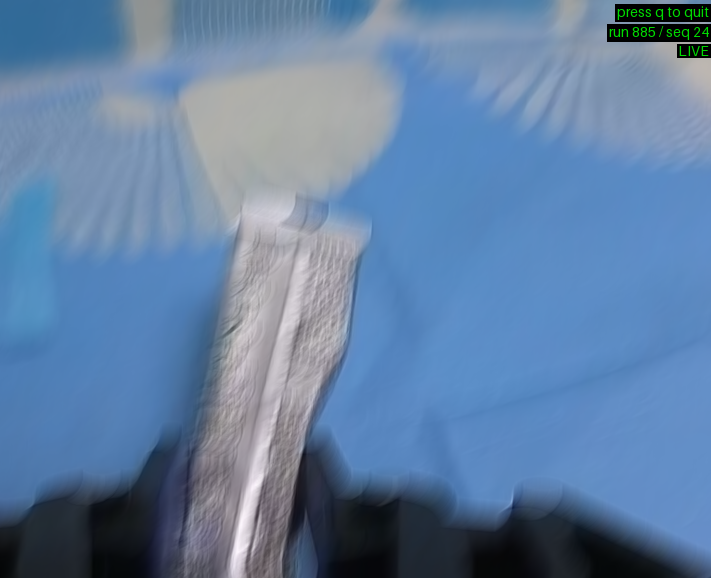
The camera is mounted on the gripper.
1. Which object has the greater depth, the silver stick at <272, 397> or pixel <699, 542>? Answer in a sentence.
In this photo, of the silver stick at <272, 397> and pixel <699, 542>, the more distant one is pixel <699, 542>.
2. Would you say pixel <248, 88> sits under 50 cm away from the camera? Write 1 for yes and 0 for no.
1
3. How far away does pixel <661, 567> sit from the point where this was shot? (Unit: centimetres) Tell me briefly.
Along the camera's viewing axis, pixel <661, 567> is 7 cm out.
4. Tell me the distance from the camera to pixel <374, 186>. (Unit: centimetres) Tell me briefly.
The camera sees pixel <374, 186> at a depth of 33 cm.
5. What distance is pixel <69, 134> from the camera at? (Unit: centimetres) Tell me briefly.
Pixel <69, 134> is at a depth of 35 cm.
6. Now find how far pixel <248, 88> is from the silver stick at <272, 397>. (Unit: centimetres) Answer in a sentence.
A string stretched from the silver stick at <272, 397> to pixel <248, 88> would measure 27 cm.
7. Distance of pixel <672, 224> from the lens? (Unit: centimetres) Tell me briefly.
Pixel <672, 224> has a depth from the camera of 32 cm.
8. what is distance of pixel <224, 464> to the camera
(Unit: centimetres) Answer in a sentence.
In this image, the depth of pixel <224, 464> is roughly 14 cm.
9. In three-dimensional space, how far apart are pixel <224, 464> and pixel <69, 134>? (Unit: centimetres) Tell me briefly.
The estimated distance from pixel <69, 134> to pixel <224, 464> is 28 cm.
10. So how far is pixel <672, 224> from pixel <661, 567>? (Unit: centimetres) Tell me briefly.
The straight-line distance between pixel <672, 224> and pixel <661, 567> is 28 cm.
